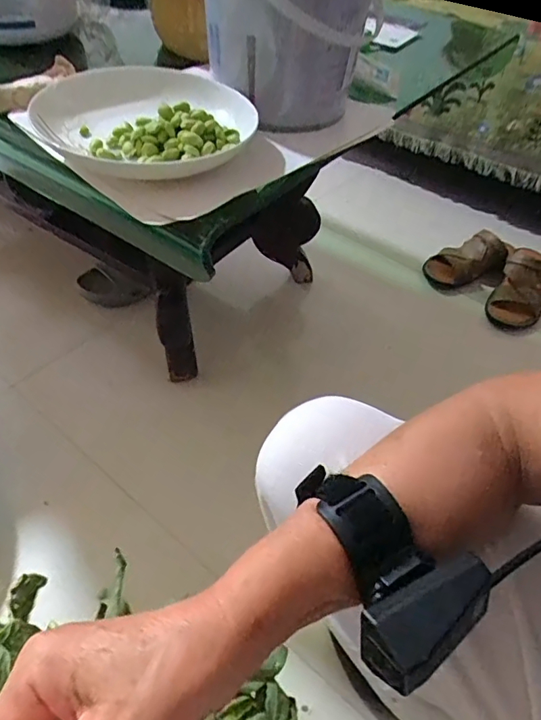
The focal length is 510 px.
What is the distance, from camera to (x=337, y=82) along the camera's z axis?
46.1 cm

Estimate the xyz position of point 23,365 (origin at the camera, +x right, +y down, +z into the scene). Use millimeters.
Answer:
(-441, 9, 905)

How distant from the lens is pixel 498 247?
46.00 inches

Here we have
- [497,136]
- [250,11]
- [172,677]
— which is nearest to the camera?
[172,677]

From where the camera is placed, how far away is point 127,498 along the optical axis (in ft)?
2.43

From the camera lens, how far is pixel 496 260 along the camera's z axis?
1.19 meters

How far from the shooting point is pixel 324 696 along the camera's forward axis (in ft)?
1.92

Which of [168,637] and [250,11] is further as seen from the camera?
[250,11]

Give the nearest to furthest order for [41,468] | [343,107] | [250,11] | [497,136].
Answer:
[250,11], [343,107], [41,468], [497,136]

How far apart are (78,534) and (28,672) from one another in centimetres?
53.1

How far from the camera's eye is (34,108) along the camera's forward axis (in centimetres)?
39.4

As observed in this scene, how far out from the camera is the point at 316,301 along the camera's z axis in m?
1.17

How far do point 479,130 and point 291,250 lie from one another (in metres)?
0.69

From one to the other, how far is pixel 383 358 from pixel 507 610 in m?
0.91

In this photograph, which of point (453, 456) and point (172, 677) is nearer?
point (172, 677)

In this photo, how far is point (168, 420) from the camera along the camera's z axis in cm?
90.1

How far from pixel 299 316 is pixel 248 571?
38.86 inches

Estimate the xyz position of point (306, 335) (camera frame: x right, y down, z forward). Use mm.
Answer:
(87, -59, 1218)

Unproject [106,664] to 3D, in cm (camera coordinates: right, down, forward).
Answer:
(-6.4, 12.0, 19.9)

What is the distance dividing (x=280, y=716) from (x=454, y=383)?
35.76 inches

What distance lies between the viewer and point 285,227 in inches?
39.80

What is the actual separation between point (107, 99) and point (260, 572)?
400 mm

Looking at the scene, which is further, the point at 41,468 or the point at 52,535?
the point at 41,468
